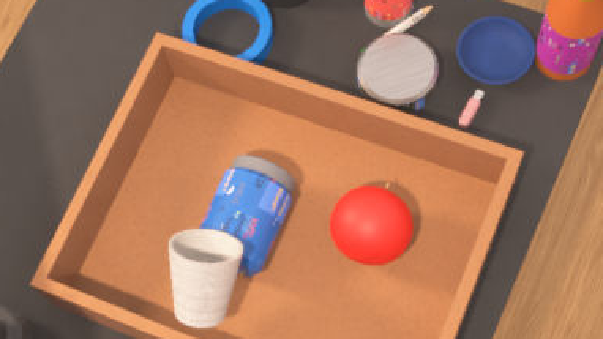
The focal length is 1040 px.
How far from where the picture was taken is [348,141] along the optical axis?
1.121 metres

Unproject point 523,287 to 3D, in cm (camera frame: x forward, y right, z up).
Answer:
(196.9, 41.4, -22.2)

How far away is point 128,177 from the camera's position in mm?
1125

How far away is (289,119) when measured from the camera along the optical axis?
1.137m

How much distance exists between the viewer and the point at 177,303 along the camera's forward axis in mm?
980

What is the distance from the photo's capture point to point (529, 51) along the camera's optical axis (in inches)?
44.53

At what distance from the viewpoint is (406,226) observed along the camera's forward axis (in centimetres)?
101.4

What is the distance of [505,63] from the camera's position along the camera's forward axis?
3.741ft

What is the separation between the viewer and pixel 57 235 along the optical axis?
1.028 meters

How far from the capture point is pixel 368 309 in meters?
1.050
